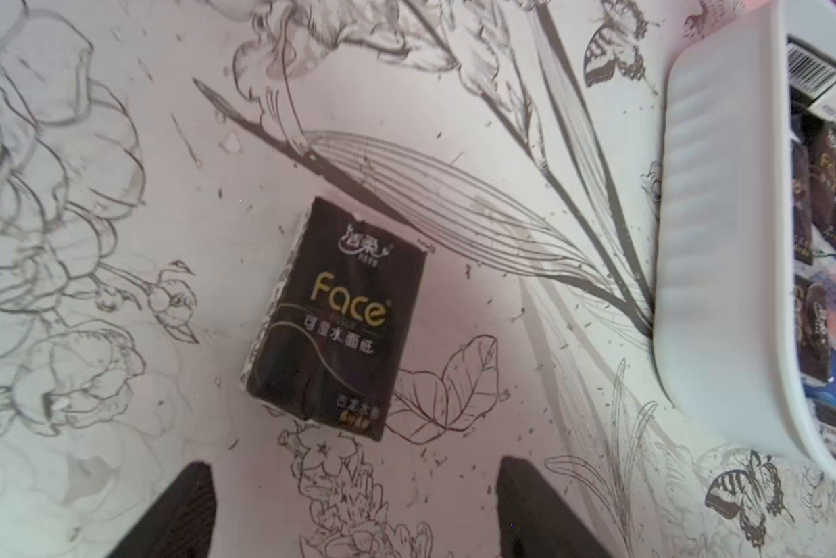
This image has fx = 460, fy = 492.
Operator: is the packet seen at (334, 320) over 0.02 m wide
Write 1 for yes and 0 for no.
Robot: 1
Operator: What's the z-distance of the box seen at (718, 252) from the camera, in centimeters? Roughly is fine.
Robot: 22 cm
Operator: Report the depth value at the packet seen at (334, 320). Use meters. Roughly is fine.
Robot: 0.14 m
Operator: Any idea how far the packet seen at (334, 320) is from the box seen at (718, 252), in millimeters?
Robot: 199 mm
